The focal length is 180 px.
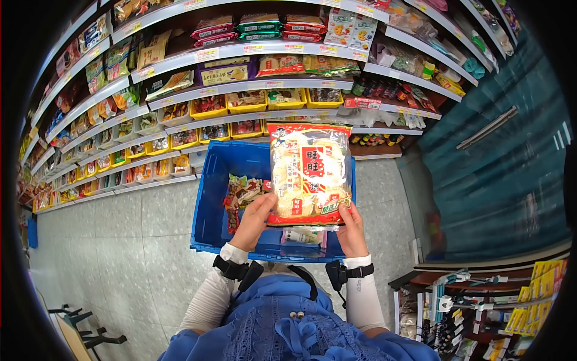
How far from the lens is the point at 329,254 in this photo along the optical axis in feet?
2.697

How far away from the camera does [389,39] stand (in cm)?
62.8

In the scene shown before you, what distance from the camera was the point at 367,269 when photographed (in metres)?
0.354

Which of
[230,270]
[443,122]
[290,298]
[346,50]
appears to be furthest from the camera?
[443,122]

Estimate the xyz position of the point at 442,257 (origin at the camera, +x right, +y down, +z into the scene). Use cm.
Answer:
(126.3, 60.9, 113.2)

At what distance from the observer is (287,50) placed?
484 mm

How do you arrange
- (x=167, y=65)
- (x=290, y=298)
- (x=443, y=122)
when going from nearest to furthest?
(x=290, y=298) < (x=167, y=65) < (x=443, y=122)

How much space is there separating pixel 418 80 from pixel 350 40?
422 mm

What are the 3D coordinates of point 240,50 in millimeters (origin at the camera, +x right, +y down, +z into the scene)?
(-179, -429, 447)

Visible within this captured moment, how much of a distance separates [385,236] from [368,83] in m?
1.193

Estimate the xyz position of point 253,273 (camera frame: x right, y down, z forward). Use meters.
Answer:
(-0.086, 0.173, 0.331)

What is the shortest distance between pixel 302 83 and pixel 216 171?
0.512m

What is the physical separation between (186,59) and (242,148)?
0.409m

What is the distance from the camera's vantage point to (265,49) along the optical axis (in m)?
0.469

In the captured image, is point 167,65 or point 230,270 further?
point 167,65

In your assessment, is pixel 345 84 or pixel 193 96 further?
pixel 345 84

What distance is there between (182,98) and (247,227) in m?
0.606

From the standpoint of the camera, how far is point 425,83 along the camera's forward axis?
0.640 meters

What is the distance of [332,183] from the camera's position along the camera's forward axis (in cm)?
37.3

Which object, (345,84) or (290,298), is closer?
(290,298)

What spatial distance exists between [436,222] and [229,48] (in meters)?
2.168

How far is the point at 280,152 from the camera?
1.240 ft

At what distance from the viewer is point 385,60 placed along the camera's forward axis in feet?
1.838
